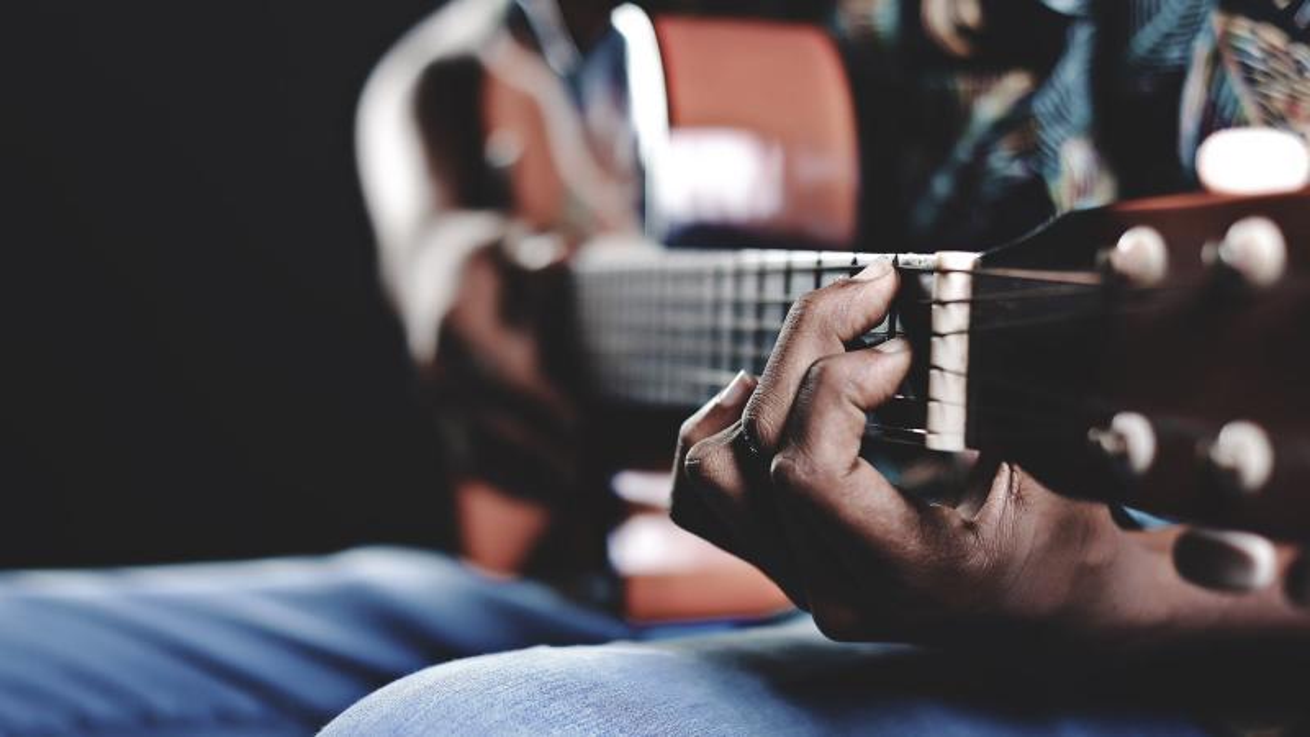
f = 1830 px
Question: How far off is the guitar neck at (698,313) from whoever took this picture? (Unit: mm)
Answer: 688 mm

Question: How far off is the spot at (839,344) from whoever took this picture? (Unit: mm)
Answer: 503 mm

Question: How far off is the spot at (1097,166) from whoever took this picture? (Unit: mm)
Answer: 657 mm

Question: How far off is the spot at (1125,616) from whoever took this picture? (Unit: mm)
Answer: 535 mm

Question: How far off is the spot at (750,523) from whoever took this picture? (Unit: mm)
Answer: 526 mm

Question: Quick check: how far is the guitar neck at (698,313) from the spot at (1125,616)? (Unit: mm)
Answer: 216 mm

